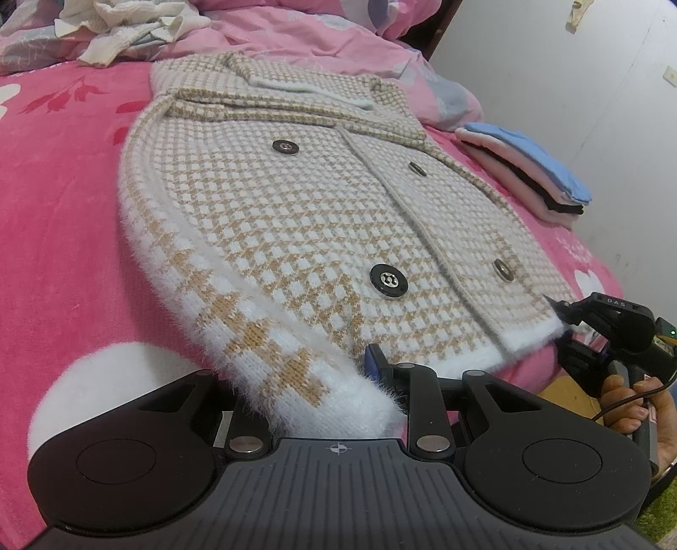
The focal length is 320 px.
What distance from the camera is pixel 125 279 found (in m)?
0.140

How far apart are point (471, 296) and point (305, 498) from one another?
0.201 m

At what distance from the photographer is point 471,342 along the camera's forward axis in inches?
7.56

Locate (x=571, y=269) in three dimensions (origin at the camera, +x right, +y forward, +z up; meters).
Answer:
(0.386, 0.425, 0.015)

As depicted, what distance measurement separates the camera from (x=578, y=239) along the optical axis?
0.603 meters

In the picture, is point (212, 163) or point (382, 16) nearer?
point (212, 163)

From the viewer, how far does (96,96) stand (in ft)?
0.859

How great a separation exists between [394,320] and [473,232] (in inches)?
7.02

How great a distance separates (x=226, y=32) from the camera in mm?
474

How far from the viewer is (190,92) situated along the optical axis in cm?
27.8

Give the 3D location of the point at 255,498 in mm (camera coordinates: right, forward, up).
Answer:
(-15, 45, -39)

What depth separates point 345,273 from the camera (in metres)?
0.186

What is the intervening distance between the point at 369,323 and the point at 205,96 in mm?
305

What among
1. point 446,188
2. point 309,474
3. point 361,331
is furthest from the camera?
point 446,188

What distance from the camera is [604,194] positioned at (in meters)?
1.011

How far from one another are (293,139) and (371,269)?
187mm

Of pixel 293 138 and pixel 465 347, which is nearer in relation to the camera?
pixel 465 347

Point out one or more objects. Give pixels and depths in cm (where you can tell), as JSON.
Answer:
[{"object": "bed", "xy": [64, 212]}, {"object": "cardigan", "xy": [305, 199], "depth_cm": 23.2}]
